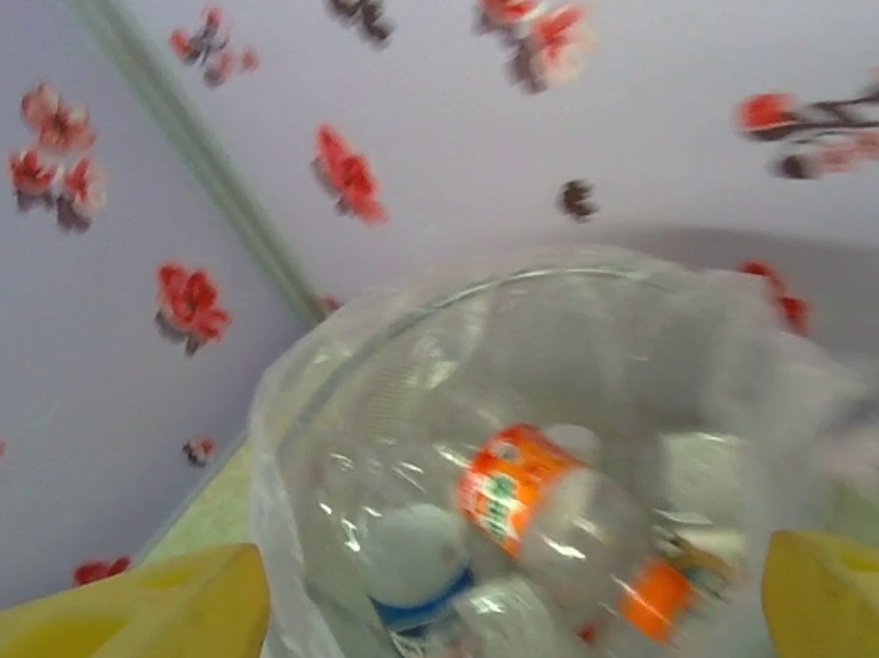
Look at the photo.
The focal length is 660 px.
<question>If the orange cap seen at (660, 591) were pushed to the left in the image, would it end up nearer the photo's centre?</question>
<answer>Yes.</answer>
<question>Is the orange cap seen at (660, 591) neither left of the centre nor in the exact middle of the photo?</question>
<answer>Yes.</answer>
